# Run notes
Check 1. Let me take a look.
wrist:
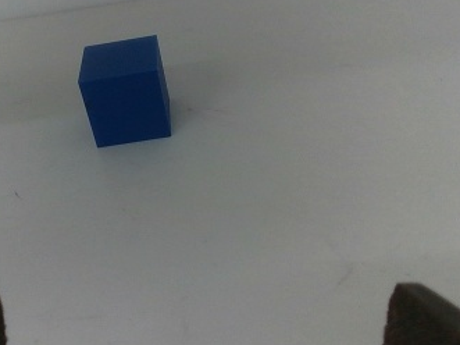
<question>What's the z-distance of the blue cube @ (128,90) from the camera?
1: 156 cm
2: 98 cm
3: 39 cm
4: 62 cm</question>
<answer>3</answer>
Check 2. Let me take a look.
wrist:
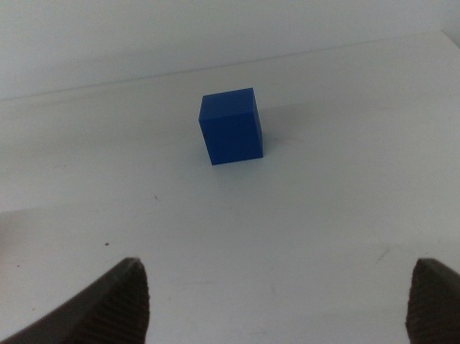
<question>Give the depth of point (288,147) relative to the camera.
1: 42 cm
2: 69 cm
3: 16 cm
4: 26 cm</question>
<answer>1</answer>
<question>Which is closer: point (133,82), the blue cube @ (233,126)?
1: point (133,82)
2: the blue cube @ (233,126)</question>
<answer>2</answer>
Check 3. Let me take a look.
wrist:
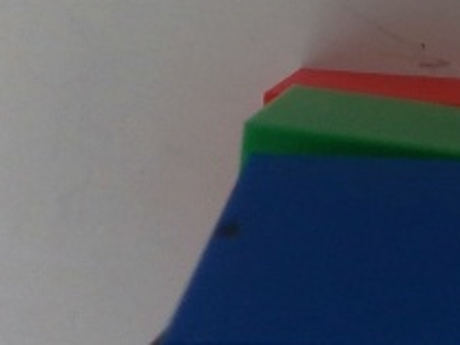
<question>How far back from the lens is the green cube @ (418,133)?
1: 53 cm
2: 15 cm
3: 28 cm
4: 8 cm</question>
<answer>2</answer>
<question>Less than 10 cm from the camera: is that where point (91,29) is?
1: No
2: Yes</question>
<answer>1</answer>
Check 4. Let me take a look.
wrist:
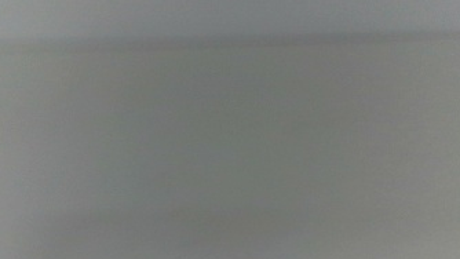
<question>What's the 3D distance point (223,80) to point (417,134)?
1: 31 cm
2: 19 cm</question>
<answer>2</answer>
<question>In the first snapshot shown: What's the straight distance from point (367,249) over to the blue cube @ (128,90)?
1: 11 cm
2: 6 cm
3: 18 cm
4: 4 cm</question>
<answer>3</answer>
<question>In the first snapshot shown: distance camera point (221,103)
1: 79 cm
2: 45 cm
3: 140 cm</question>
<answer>2</answer>
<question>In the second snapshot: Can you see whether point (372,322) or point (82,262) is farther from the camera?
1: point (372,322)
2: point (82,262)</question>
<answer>2</answer>
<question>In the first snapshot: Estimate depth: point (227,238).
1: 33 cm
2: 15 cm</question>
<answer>1</answer>
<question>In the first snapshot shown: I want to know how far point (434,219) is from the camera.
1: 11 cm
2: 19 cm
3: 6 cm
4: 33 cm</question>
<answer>4</answer>
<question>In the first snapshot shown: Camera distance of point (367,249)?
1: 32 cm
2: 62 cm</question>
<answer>1</answer>
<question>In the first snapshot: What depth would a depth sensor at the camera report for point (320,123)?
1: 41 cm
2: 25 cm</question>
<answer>1</answer>
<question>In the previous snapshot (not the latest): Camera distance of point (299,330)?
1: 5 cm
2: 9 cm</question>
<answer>2</answer>
